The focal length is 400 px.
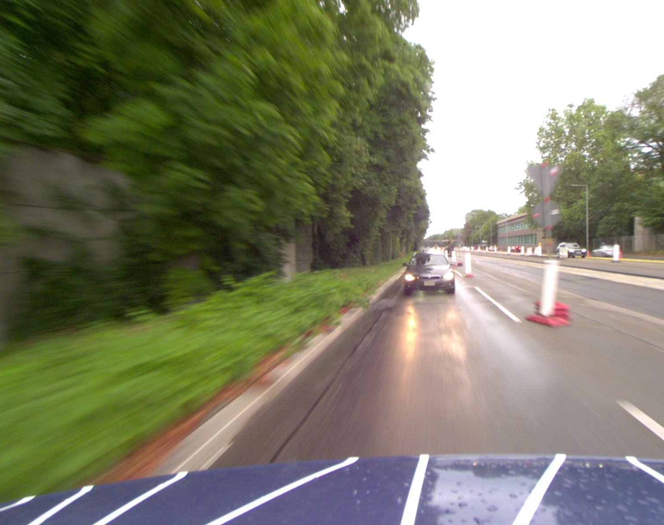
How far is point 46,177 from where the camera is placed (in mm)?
11578

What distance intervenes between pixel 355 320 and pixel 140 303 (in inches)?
220

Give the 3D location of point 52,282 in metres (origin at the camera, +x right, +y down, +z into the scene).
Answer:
(-6.16, 0.44, 11.10)

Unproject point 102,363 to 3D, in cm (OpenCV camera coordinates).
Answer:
(-279, 129, 604)

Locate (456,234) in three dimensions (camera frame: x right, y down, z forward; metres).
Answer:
(10.76, -2.36, 32.63)

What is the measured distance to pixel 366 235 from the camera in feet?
90.2

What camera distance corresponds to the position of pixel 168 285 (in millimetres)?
10379

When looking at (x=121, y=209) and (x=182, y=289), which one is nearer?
(x=182, y=289)

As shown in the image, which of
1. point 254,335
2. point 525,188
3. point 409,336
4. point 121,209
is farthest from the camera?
point 525,188

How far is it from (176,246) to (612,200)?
6730 cm

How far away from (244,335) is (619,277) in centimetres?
1787

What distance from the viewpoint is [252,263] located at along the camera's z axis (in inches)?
562

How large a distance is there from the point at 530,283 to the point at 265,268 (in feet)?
36.1

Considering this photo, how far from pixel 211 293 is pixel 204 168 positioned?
4.47m

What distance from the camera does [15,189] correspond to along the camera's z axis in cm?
1089

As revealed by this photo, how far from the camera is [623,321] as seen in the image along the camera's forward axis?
7601 millimetres

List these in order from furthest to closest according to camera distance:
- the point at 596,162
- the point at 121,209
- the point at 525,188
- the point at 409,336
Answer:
the point at 525,188 → the point at 596,162 → the point at 121,209 → the point at 409,336

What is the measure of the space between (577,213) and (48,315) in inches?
2579

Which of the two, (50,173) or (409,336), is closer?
(409,336)

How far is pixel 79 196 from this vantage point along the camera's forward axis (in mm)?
12130

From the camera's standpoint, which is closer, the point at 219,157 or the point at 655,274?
the point at 219,157

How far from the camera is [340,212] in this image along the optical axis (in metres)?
18.1

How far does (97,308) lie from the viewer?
1140 centimetres
